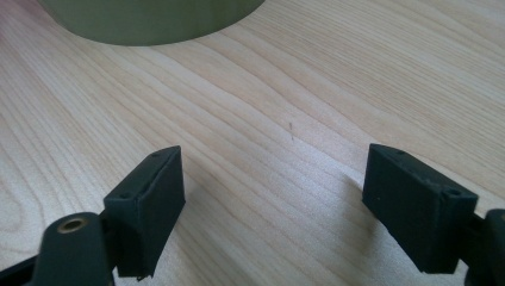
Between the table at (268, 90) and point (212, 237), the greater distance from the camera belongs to the table at (268, 90).
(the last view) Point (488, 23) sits 0.16m from the camera.
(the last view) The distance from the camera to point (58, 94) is 0.13m.
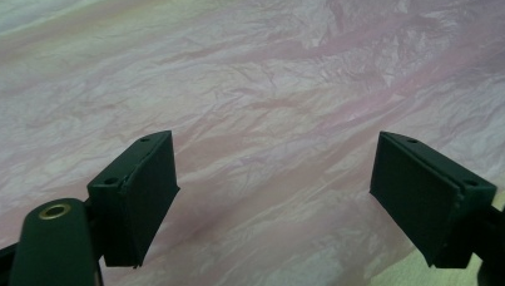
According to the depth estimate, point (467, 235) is 0.06m from the camera.
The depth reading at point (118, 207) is 0.07m.
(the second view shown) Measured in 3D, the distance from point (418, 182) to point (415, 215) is 0.01m.
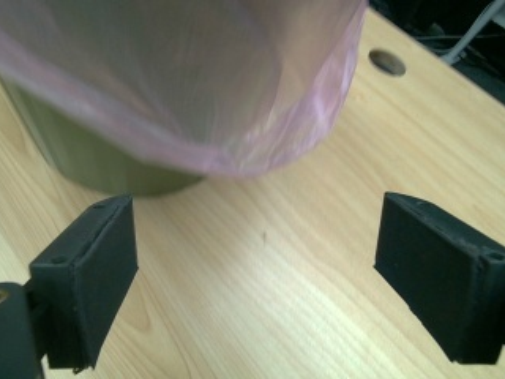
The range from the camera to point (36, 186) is 0.22m.
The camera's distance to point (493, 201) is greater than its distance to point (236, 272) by 0.11m.
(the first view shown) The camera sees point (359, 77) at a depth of 0.13m.
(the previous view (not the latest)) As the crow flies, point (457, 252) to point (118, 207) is 0.08m.
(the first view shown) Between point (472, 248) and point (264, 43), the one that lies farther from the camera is point (264, 43).
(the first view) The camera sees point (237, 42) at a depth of 0.15m.
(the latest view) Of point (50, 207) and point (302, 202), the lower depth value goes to point (50, 207).
